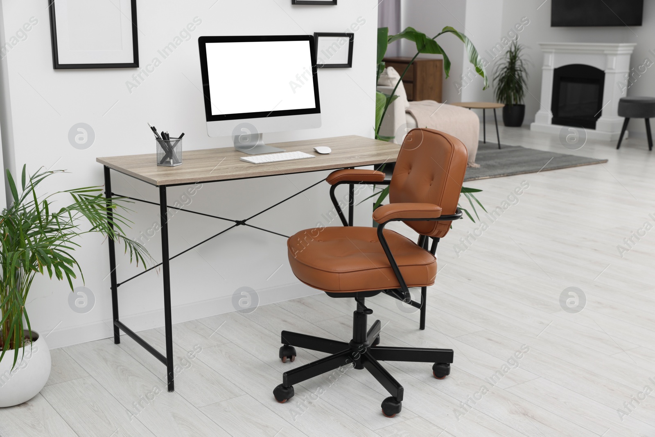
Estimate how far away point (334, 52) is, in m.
3.145
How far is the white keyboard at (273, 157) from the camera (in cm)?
258.2
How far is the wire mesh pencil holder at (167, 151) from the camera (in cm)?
242.2
